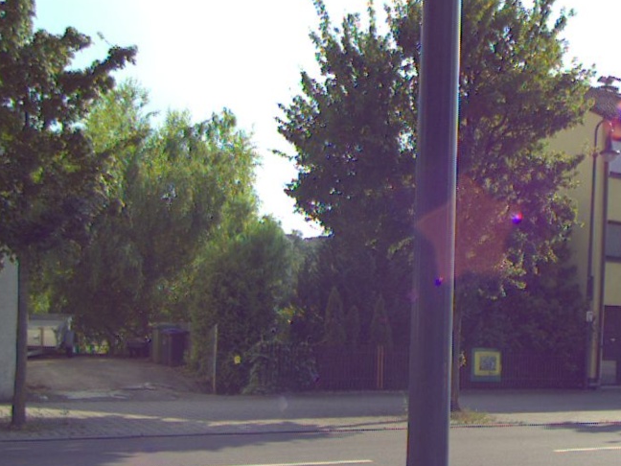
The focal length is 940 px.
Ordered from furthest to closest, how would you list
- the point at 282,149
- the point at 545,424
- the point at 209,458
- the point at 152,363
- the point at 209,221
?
the point at 209,221 > the point at 152,363 > the point at 282,149 > the point at 545,424 > the point at 209,458

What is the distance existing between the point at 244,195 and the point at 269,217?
1102 millimetres

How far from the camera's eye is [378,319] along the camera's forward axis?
894 inches

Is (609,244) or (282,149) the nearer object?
(282,149)

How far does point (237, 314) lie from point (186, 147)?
30.9ft

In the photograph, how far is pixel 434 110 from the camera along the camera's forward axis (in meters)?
2.71

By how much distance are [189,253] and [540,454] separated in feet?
60.8

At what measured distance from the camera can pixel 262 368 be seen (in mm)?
20543

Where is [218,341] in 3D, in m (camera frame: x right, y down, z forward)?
(-2.30, 2.66, 23.94)

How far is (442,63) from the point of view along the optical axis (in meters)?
2.71

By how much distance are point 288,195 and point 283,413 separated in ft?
12.5

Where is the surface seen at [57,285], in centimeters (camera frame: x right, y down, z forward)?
(-837, 171, 3170)

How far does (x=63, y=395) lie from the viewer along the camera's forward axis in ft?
57.7

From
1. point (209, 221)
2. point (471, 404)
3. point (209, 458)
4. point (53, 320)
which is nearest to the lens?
point (209, 458)

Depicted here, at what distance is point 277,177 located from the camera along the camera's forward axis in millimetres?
18317

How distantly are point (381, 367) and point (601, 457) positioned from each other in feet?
37.4

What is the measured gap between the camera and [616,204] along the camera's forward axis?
1013 inches

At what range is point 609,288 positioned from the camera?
2544 cm

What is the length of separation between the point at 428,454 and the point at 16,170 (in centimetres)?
724

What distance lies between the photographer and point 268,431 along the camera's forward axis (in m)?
13.6

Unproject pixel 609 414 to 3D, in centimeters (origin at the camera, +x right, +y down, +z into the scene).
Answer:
(591, 343, 1816)

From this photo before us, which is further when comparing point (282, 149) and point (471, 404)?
point (282, 149)
